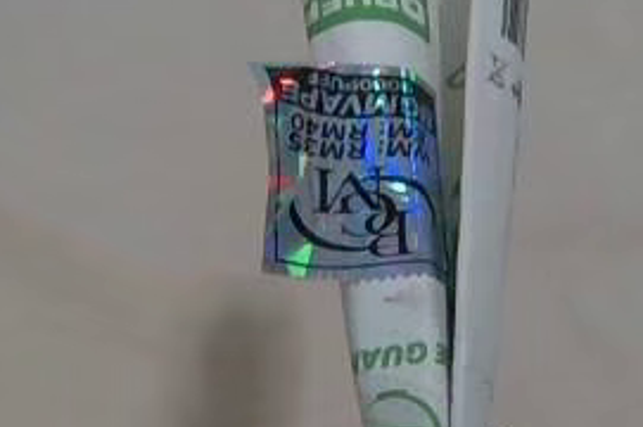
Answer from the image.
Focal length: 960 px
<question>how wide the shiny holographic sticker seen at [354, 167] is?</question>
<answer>Just about 1.4 centimetres.</answer>
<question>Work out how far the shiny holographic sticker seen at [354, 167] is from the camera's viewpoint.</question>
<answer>Around 8.0 centimetres.</answer>
